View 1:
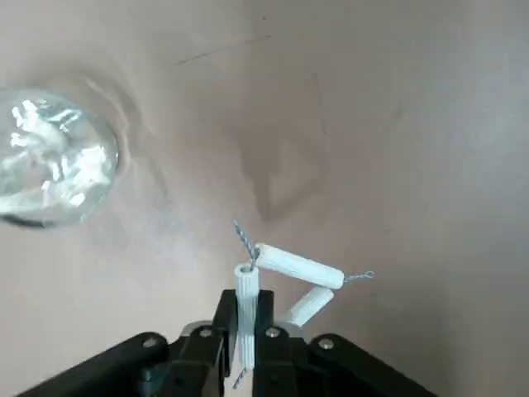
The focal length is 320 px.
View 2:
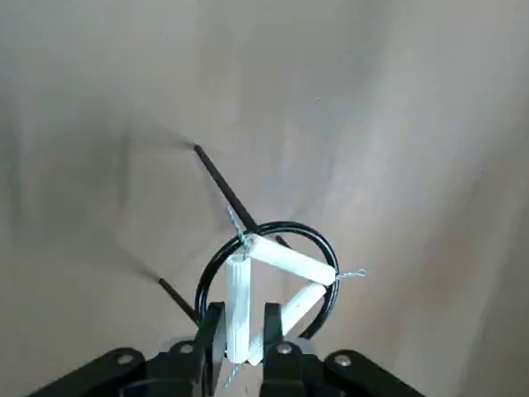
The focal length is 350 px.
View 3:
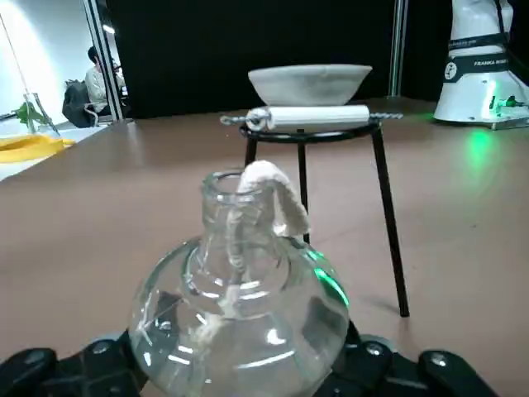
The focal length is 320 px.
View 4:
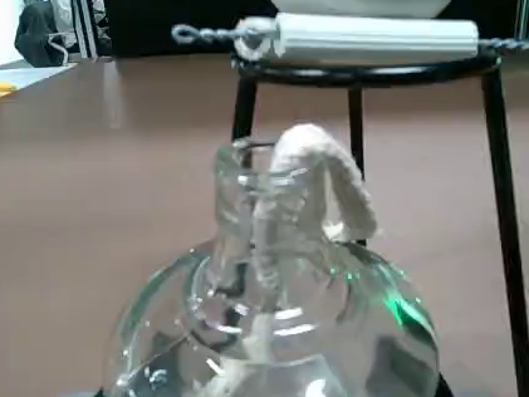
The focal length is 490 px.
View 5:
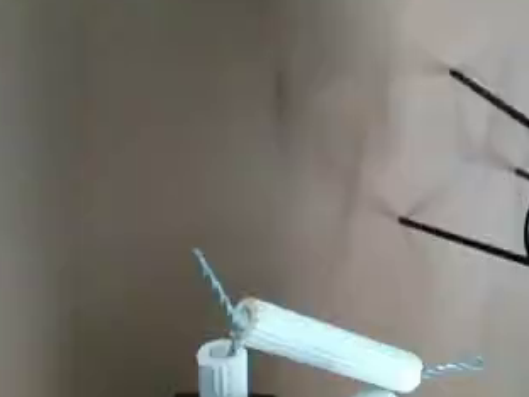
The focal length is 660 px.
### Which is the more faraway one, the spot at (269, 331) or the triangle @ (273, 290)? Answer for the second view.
triangle @ (273, 290)

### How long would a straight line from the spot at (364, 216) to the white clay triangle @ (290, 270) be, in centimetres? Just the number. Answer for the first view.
13.1

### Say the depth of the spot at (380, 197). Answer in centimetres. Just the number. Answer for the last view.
48.7

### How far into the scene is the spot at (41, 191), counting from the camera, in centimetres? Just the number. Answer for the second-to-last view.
42.0

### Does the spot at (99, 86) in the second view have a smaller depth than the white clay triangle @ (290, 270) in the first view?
no

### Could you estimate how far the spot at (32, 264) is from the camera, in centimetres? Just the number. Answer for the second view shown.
24.6

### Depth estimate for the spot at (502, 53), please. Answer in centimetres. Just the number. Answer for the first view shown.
22.7

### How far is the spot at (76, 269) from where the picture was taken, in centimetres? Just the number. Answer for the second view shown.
25.9

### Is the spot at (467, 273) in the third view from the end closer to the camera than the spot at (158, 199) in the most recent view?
yes

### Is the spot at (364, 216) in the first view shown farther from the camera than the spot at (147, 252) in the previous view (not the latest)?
no

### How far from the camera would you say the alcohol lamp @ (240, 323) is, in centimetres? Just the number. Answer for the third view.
10.6

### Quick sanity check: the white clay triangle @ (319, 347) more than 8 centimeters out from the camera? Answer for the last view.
yes

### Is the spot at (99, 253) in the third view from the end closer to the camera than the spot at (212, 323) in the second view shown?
no

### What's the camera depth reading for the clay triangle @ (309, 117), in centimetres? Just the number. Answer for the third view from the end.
15.7

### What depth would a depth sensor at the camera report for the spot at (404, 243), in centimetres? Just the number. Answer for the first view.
27.1

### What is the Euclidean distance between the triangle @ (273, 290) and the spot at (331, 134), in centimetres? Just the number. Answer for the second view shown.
15.7

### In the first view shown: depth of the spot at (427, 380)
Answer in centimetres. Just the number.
33.0

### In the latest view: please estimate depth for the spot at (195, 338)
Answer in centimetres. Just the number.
47.3

